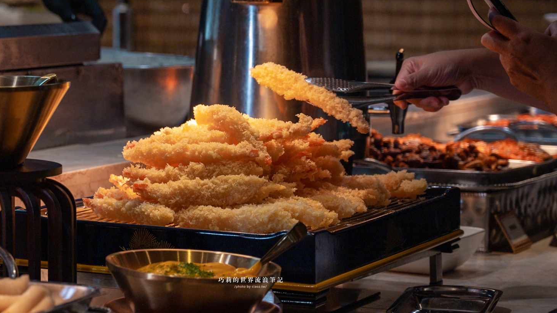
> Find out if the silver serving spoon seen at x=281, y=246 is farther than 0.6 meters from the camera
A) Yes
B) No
A
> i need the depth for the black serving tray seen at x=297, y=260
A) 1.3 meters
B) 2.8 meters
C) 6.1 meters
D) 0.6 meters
A
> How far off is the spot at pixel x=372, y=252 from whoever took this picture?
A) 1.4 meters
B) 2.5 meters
A
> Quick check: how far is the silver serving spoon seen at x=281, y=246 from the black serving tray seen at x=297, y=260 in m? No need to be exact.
0.1 meters
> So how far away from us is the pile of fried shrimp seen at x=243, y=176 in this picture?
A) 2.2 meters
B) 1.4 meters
B
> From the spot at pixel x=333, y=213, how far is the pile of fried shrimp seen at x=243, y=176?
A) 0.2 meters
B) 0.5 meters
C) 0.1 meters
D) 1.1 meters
C
